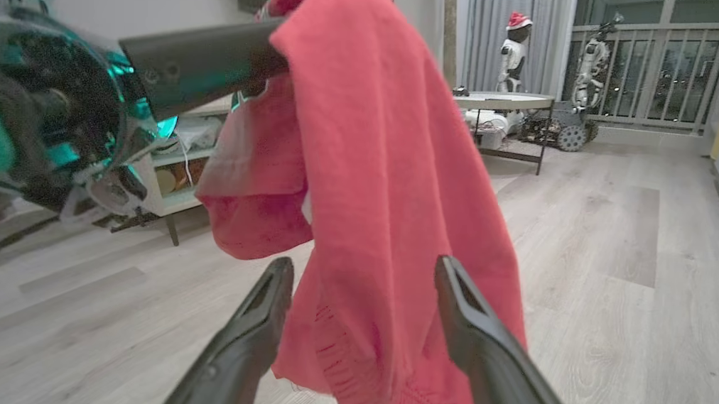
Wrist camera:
Depth estimate for the point at (x=718, y=327), please.
I'd say 2.9 feet.

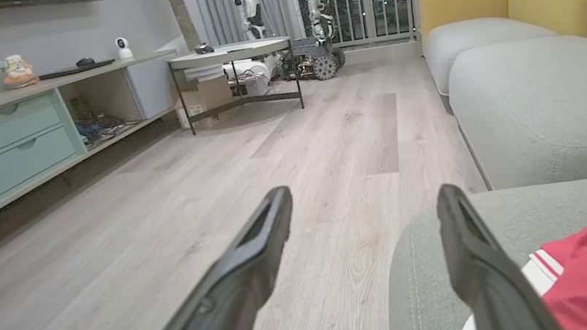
Depth estimate for the point at (x=213, y=50), please.
I'd say 8.1 feet.

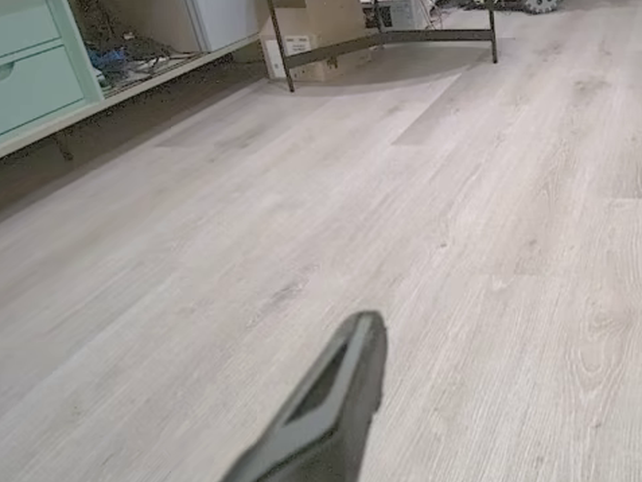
Depth estimate for the point at (x=35, y=465), please.
I'd say 3.2 feet.

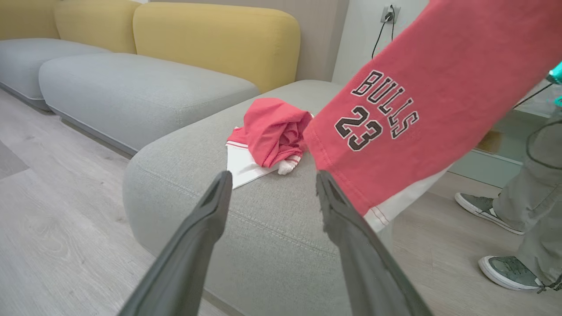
Depth estimate for the point at (x=444, y=302), please.
I'd say 1.8 feet.

